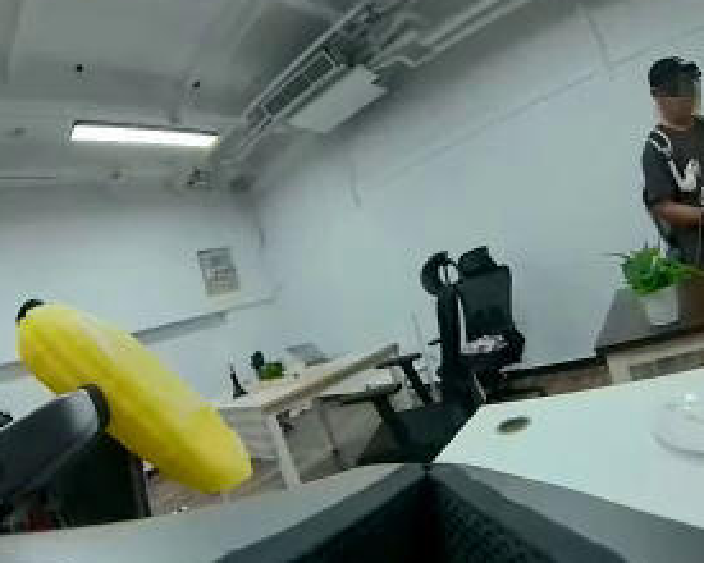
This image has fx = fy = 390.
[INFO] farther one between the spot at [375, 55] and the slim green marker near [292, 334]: Not in frame.
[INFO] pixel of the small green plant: [656, 269]
